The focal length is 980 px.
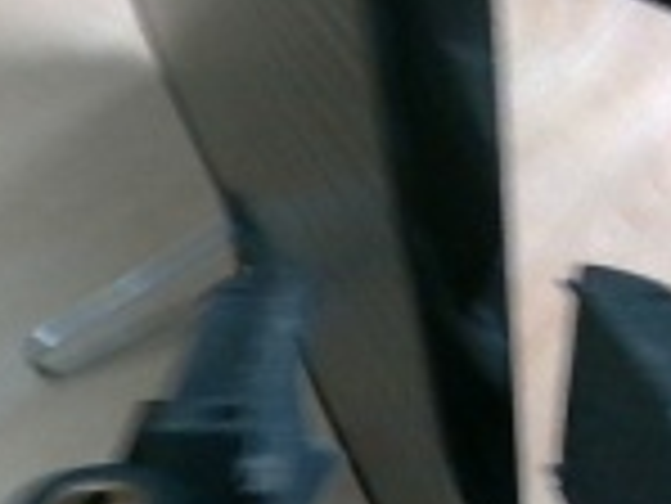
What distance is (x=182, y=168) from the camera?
357 millimetres

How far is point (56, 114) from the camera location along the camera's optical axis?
37.4 centimetres

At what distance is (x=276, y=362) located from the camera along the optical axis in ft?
0.30

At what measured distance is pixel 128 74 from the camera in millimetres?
404

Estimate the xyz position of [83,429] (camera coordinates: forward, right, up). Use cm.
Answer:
(25.9, -6.7, -4.8)

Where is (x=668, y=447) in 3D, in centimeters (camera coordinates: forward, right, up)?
(7.6, 2.6, -1.6)

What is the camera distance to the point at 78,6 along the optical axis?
1.457ft

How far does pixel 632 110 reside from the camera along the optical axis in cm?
43.6

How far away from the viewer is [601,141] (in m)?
0.41

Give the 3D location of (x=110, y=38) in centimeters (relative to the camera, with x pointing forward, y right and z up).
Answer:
(42.4, -9.6, 9.0)

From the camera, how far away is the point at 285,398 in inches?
3.37

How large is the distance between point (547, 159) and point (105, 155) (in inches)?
6.79

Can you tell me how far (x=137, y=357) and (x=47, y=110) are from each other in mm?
135

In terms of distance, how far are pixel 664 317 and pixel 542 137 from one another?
32.4 cm

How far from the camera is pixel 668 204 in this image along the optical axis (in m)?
0.38
